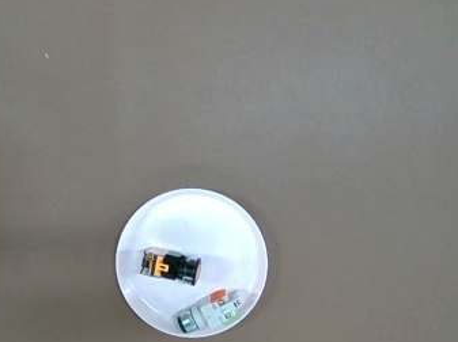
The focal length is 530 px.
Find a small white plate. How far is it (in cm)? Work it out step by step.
Location: (203, 224)
Endpoints: (116, 263), (267, 263)
Span in pixels = 267 - 116 = 151 px
Actual span ≈ 18.4 cm
Depth = focal length * actual span / span in pixels = 530 * 18.4 / 151 = 64.6 cm
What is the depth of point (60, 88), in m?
0.635
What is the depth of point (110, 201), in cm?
65.0
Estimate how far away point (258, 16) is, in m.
0.617
